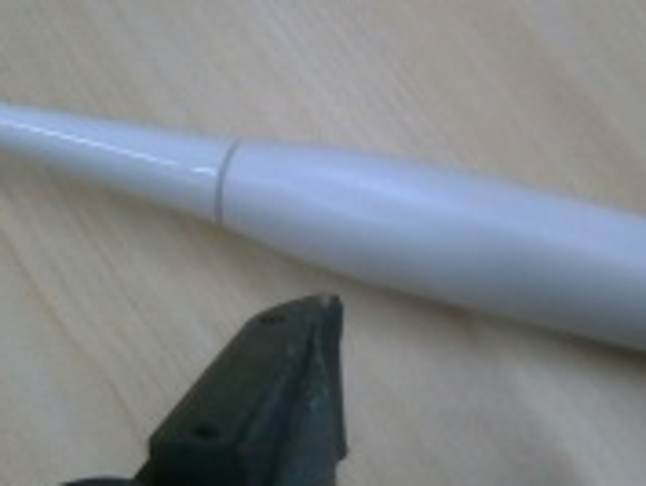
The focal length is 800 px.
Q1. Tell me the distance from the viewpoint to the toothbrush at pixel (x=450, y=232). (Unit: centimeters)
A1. The toothbrush at pixel (x=450, y=232) lies at roughly 14.5 cm from the camera.

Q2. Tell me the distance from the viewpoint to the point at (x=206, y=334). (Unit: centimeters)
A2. The point at (x=206, y=334) lies at roughly 15.9 cm from the camera.

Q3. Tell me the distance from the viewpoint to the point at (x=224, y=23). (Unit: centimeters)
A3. The point at (x=224, y=23) lies at roughly 18.8 cm from the camera.

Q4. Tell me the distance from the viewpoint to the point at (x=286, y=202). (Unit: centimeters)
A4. The point at (x=286, y=202) lies at roughly 15.2 cm from the camera.

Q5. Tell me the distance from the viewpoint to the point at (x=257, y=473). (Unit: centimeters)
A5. The point at (x=257, y=473) lies at roughly 7.0 cm from the camera.

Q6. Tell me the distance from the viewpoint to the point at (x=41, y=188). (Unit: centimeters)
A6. The point at (x=41, y=188) lies at roughly 17.2 cm from the camera.

